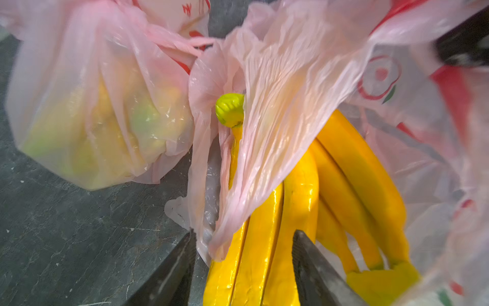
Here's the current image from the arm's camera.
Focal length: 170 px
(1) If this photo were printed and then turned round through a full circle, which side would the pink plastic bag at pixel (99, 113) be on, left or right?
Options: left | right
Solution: left
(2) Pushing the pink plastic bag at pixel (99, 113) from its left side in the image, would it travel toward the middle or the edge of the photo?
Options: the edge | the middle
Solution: the middle
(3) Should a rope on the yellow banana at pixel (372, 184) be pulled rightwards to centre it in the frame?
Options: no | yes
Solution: no
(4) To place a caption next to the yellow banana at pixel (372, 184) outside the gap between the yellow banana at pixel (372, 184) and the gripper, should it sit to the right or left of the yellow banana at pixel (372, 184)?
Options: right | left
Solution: right
